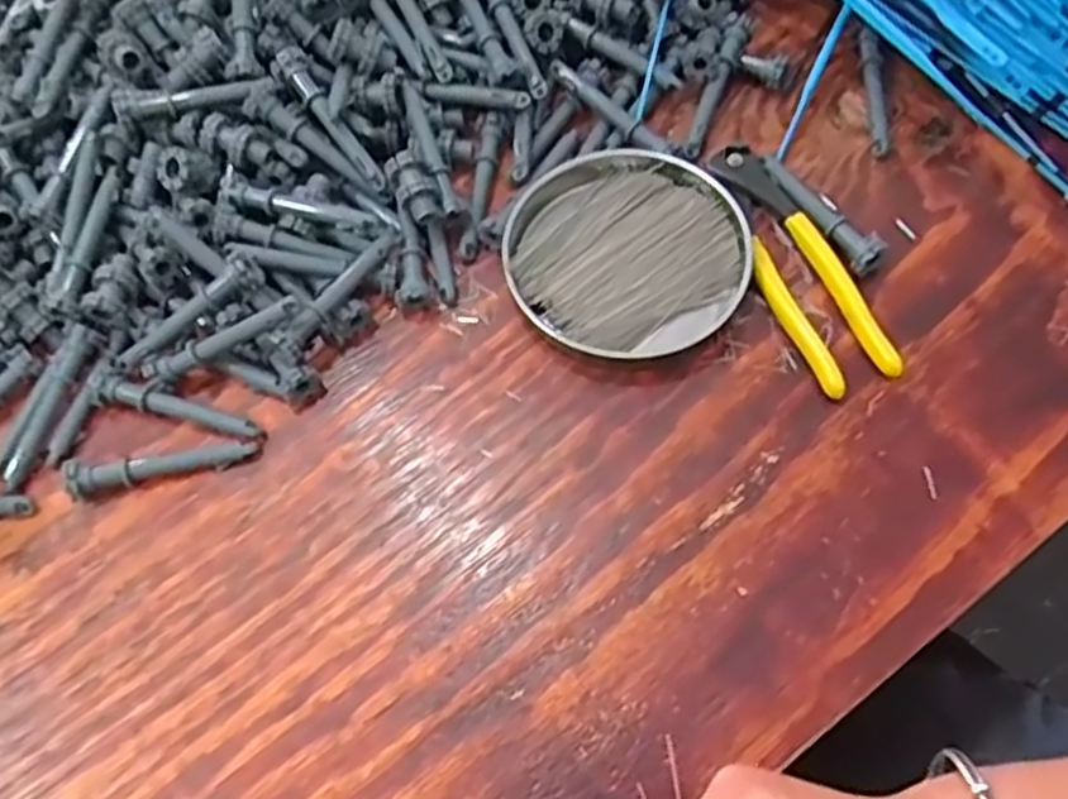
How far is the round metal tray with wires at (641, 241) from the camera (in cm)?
49.7
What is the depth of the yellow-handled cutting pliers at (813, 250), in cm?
49.0
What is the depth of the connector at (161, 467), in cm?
46.1
